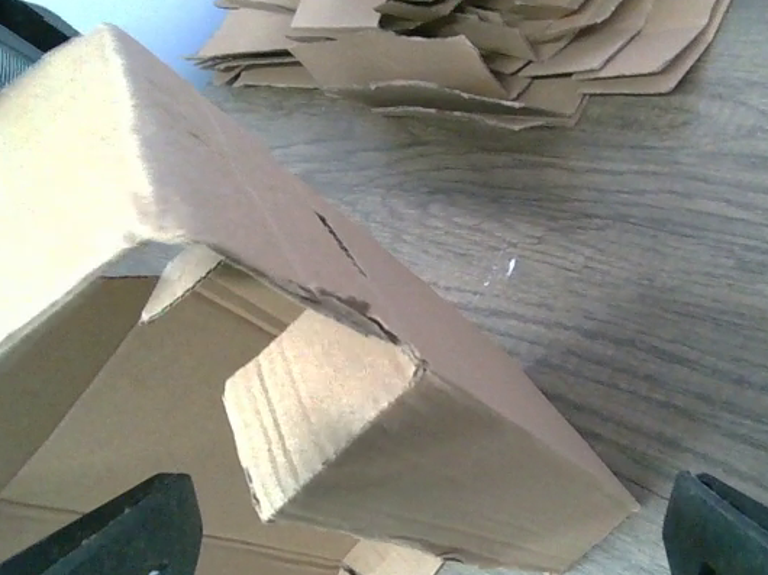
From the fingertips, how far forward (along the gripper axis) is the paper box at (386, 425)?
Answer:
About 1.5 centimeters
